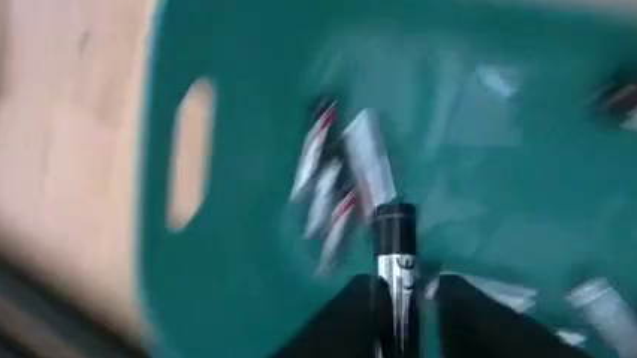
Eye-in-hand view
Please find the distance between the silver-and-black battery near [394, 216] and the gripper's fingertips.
0.019 m
